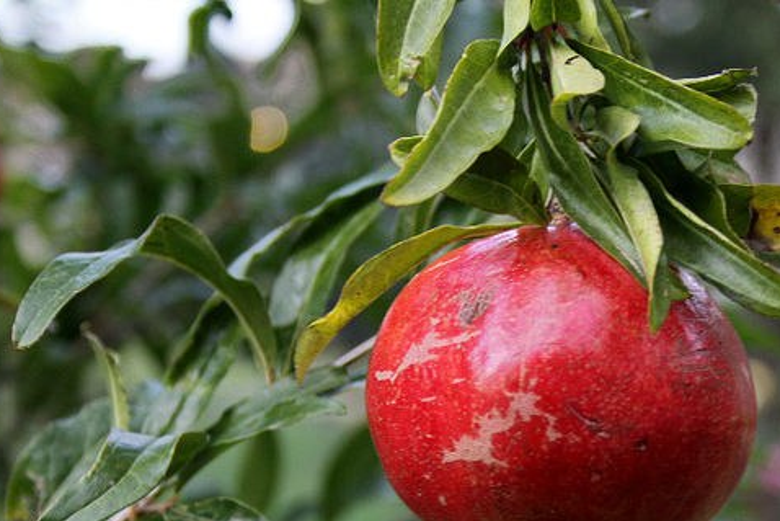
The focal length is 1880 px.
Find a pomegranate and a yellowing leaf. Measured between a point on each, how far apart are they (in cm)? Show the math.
Pomegranate: pixel (558, 440), depth: about 37.1 cm
Yellowing leaf: pixel (379, 284), depth: about 40.7 cm
Difference in the image plane: about 4.9 cm
Depth difference = 40.7 - 37.1 = 3.6 cm
Total distance = sqrt(difference in the image plane^2 + depth difference^2) = sqrt(4.9^2 + 3.6^2) = 6.1 cm
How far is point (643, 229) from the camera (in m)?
0.37
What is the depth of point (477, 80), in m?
0.39
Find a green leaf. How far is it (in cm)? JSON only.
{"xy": [157, 245], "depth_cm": 45.0}
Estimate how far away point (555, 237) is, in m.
0.39
